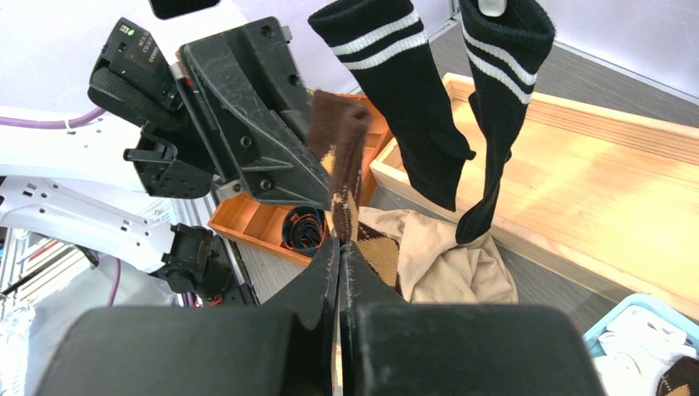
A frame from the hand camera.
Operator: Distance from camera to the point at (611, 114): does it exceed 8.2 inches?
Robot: Yep
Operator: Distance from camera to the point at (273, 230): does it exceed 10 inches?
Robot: Yep
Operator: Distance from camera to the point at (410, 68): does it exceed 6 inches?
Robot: Yep
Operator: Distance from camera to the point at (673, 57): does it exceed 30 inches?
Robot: Nope
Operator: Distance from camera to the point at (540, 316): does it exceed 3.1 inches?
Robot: Nope
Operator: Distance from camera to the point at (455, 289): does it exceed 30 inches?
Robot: Nope
